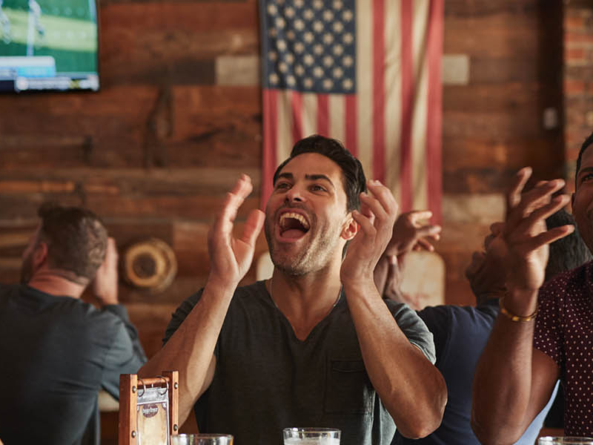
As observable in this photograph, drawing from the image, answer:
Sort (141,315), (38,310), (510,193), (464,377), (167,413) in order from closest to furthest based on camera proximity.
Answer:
(167,413), (510,193), (464,377), (38,310), (141,315)

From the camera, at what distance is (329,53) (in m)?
4.77

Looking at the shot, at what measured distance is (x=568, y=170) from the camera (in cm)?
458

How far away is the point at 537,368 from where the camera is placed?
207 cm

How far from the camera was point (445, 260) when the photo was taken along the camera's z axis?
4.72m

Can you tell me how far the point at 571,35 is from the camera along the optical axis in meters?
4.65

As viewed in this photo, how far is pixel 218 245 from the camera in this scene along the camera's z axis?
2117 mm

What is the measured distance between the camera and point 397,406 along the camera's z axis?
77.5 inches

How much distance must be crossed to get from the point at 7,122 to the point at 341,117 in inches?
64.1

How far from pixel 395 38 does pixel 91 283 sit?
1.87 metres

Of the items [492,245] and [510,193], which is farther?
[492,245]

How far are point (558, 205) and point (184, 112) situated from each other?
3293 mm

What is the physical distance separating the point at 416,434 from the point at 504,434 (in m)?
0.18

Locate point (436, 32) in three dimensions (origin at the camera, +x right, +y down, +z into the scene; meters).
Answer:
(0.67, -0.91, 4.78)

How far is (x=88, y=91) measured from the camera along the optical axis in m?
4.70

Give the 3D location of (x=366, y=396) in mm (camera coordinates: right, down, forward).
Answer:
(147, 367, 2099)

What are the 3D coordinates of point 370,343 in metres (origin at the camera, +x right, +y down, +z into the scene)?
(0.15, 0.24, 1.99)

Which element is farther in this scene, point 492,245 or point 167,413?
point 492,245

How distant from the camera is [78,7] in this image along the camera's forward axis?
458 centimetres

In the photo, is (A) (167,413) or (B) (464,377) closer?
(A) (167,413)

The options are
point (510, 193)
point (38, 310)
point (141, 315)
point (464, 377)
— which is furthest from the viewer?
point (141, 315)

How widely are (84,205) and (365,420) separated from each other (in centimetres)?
293

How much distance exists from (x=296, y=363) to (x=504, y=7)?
315 centimetres
